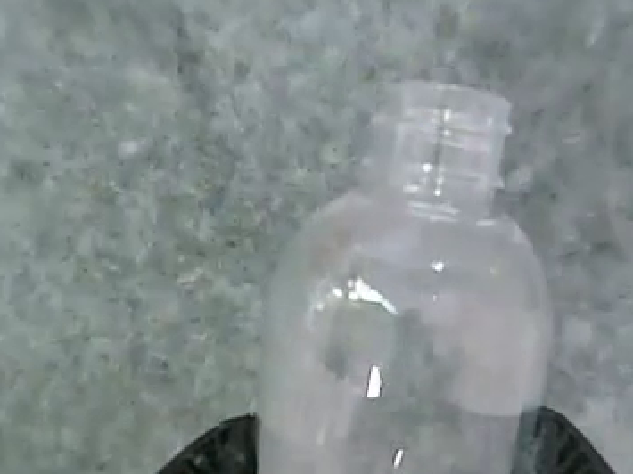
Input: The surface at 261,398 to the surface at 68,416, how far? Use a full sentence.
Output: As the crow flies, the surface at 261,398 to the surface at 68,416 is 40 mm.
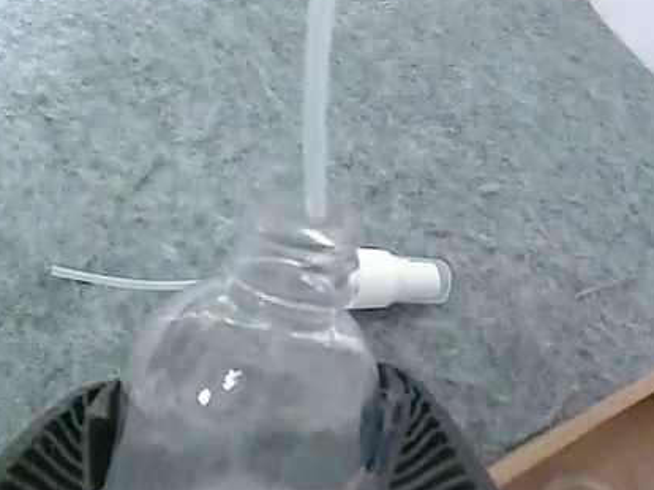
Input: The surface at 76,73 to the surface at 150,233, how far? Use a full sentence.
Output: As the crow flies, the surface at 76,73 to the surface at 150,233 is 84 mm.
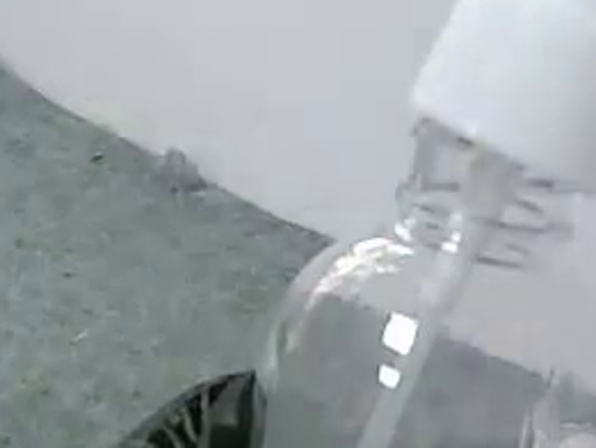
Input: The surface at 62,318 to the surface at 487,373, how far? Use a full sentence.
Output: As the crow flies, the surface at 62,318 to the surface at 487,373 is 393 mm.
